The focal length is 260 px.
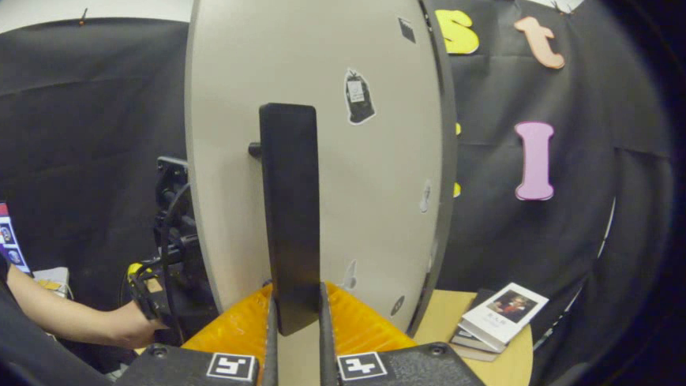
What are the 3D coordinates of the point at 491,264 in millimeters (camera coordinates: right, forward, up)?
(516, 746, -252)

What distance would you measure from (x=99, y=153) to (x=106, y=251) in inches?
17.77

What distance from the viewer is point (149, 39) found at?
0.612m

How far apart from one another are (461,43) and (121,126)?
1.265m

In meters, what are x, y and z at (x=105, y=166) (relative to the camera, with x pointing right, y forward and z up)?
(-0.843, 0.645, 0.128)

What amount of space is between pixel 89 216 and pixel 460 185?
1354 millimetres

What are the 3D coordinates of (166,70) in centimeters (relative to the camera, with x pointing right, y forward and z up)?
(-58.9, 66.9, 51.6)

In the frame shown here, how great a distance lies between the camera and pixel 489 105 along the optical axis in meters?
0.723

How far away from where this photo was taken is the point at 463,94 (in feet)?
2.470

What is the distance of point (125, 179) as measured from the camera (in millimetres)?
679

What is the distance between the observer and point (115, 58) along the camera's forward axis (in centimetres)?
57.0

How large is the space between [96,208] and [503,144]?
57.64 inches

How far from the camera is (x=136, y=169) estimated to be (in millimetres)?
688

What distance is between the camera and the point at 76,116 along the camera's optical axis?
1.833ft

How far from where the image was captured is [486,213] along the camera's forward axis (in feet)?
2.423

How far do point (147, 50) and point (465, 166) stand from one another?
1.198 m

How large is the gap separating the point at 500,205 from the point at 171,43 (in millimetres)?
1314

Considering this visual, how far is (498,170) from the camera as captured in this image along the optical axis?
0.718 metres
